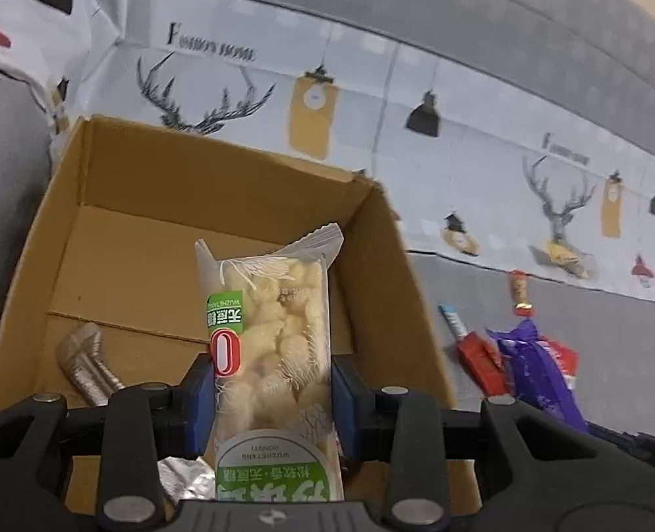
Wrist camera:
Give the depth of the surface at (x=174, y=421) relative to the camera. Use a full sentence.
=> The surface at (x=174, y=421) has a depth from the camera of 9.7 centimeters.
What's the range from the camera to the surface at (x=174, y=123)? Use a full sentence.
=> The z-distance from the camera to the surface at (x=174, y=123) is 59.3 centimeters.
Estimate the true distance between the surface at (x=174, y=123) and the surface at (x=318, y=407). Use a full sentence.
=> A string stretched from the surface at (x=174, y=123) to the surface at (x=318, y=407) would measure 53.7 centimeters.
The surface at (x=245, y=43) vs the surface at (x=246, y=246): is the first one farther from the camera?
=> Yes.
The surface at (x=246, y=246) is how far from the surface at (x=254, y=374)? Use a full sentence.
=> A straight line from the surface at (x=254, y=374) to the surface at (x=246, y=246) would be 35.4 centimeters long.
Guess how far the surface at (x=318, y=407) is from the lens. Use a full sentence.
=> From the viewpoint of this photo, the surface at (x=318, y=407) is 14.5 centimeters away.
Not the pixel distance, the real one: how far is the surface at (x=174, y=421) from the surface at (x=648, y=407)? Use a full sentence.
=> A string stretched from the surface at (x=174, y=421) to the surface at (x=648, y=407) would measure 75.8 centimeters.
